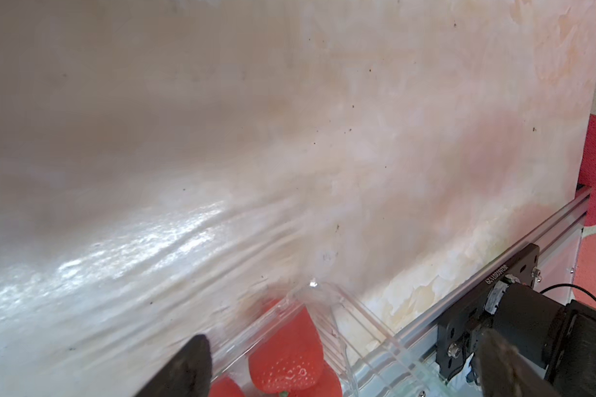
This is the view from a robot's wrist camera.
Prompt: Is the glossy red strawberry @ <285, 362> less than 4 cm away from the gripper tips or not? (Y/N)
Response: N

